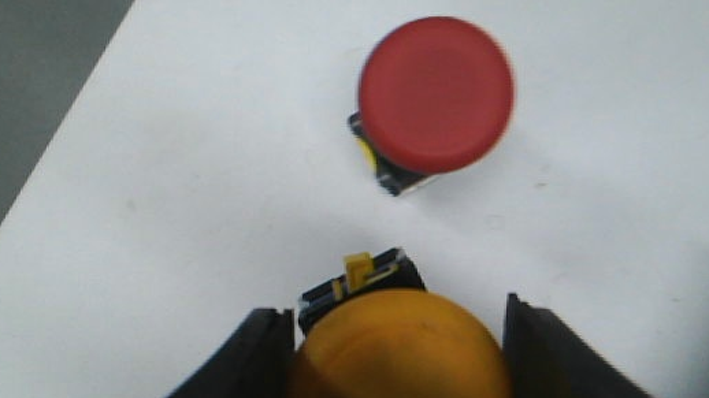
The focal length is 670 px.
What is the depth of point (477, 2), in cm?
23.6
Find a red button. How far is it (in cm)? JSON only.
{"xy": [437, 89], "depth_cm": 15.7}
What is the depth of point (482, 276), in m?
0.230
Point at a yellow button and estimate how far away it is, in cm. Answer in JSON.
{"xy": [400, 394], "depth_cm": 11.0}
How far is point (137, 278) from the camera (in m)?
0.227
